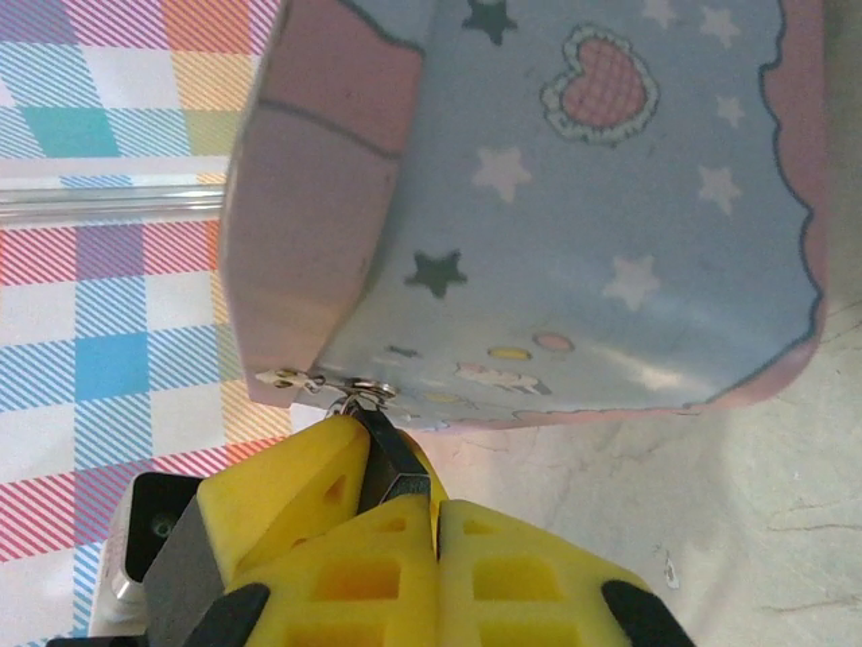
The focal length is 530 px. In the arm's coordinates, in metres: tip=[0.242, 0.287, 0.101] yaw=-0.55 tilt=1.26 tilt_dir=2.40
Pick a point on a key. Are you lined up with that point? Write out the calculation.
Key: pixel (384, 446)
Spot straight below the gripper: (802, 444)
Gap right in the image ≈ -0.021 m
Gap up in the image ≈ 0.005 m
Image right, in the arm's axes = (cos(yaw), sin(yaw)) = (cos(-0.55), sin(-0.55)) = (0.853, -0.523)
Image up, in the arm's axes = (-sin(yaw), cos(yaw)) = (0.523, 0.853)
Move = gap right × image right + gap up × image up = -0.021 × (0.853, -0.523) + 0.005 × (0.523, 0.853) = (-0.015, 0.015) m
Goal = tip + move = (0.242, 0.287) + (-0.015, 0.015) = (0.227, 0.302) m
Distance to move = √((-0.015)² + 0.015²) = 0.021 m
Lined up (within 0.02 m)? 0.021 ≥ 0.02, so no
